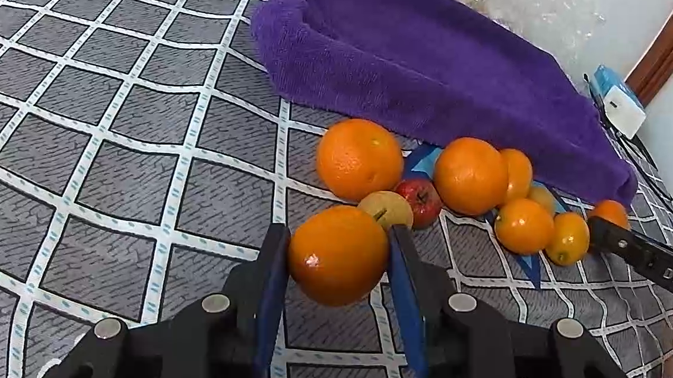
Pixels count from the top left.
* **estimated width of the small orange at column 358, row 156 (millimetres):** 39
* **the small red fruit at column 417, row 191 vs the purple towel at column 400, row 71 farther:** purple towel
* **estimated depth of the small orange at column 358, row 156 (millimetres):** 154
